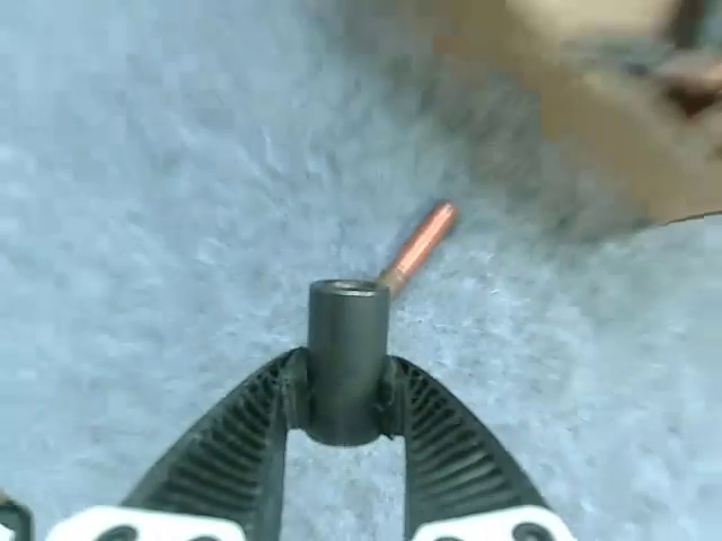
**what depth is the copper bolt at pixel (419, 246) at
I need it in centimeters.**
18.4 cm

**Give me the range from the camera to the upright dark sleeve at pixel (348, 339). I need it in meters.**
0.113 m

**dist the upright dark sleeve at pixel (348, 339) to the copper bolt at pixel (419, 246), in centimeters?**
7.8 cm

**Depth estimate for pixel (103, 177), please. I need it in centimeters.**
19.6 cm

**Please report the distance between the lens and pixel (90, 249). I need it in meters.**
0.196 m

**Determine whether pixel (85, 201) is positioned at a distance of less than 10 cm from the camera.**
no

